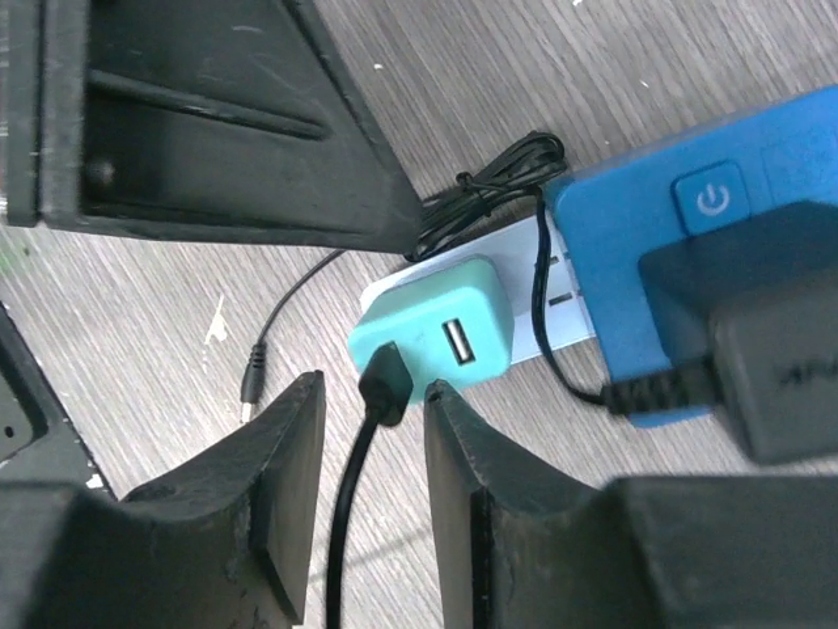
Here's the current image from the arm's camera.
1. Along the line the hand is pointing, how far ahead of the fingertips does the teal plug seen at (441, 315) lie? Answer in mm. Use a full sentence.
In the pointing direction, the distance still to close between the jaws and the teal plug seen at (441, 315) is 10 mm.
